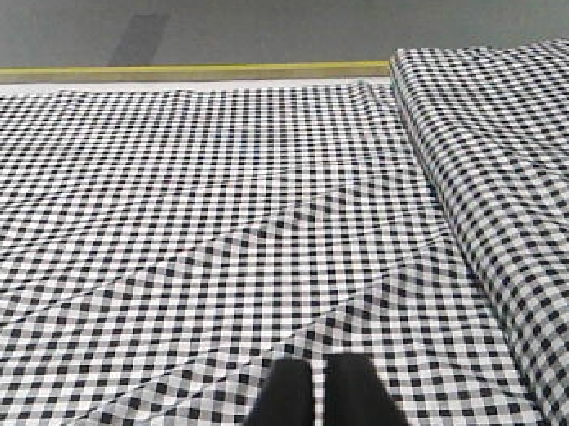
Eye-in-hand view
Q1. Which is at a greater distance from the camera, pixel <233, 130> or pixel <238, 189>? Reply in plain English.
A1. The more distant is pixel <233, 130>.

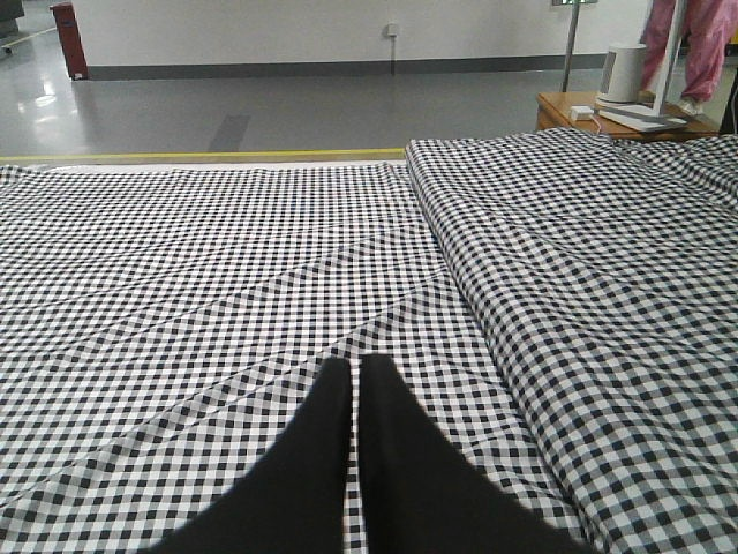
Q2. Which is at a greater distance from the camera, pixel <522, 476> or pixel <571, 312>? Reply in plain English.
A2. The more distant is pixel <571, 312>.

